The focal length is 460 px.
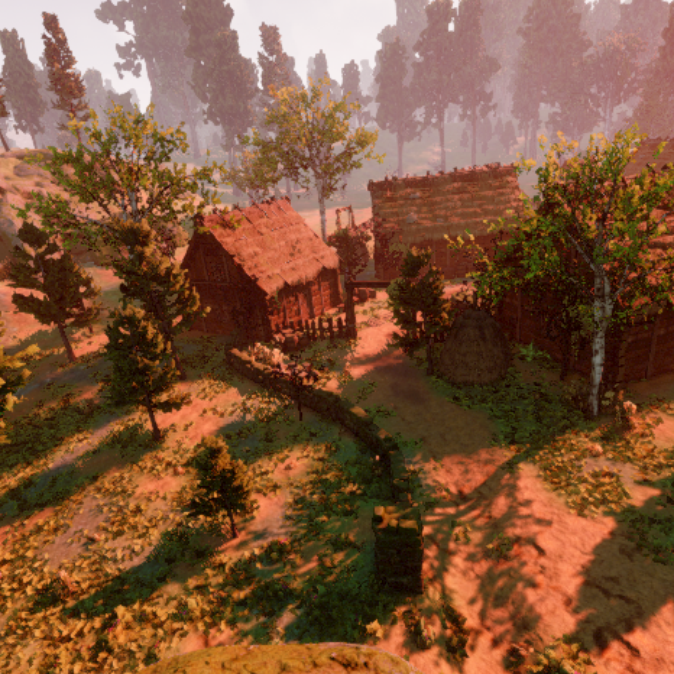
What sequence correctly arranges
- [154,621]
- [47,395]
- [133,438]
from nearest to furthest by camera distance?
[154,621] < [133,438] < [47,395]

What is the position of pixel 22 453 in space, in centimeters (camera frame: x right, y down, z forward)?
(-1489, 553, 2142)

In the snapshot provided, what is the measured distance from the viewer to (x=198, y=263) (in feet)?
103

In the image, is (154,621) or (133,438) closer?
(154,621)

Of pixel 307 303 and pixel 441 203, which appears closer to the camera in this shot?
pixel 307 303

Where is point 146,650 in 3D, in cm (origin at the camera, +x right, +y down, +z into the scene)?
(-468, 771, 1097)

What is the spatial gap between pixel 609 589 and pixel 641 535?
2250 millimetres

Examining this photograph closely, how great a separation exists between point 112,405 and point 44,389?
13.3 m

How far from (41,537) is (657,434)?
71.5 feet

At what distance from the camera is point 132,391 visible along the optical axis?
18.1 metres

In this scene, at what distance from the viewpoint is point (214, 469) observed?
13.6 m

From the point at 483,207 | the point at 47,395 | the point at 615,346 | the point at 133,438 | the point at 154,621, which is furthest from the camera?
the point at 483,207

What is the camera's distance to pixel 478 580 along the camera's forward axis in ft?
40.5

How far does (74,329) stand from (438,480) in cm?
3280

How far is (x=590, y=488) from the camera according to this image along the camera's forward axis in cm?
1446

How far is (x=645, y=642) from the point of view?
995 cm

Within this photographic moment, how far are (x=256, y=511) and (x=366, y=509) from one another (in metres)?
3.68

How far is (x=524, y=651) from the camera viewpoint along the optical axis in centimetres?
1031

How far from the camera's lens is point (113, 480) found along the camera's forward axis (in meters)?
17.7

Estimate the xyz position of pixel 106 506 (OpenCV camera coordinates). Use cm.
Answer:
(-830, 612, 1625)

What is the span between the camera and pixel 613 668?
9.51 m

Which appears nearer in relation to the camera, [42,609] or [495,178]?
[42,609]

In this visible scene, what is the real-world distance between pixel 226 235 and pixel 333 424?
49.8ft
